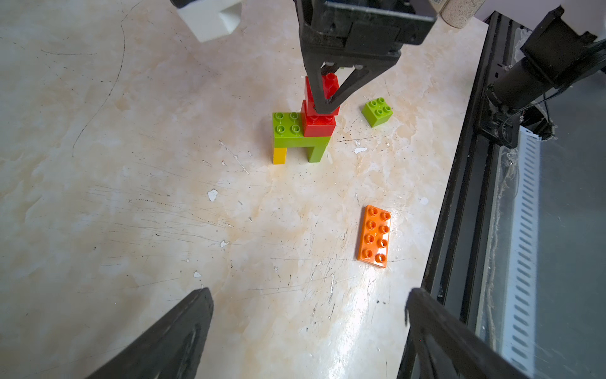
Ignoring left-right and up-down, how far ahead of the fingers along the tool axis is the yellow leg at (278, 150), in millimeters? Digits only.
176
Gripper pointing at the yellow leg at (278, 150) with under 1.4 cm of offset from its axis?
No
